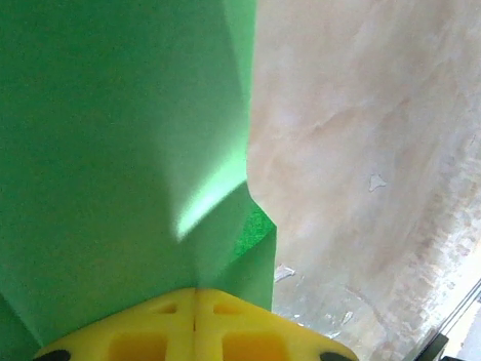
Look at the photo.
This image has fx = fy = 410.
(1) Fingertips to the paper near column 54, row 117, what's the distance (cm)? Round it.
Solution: 6
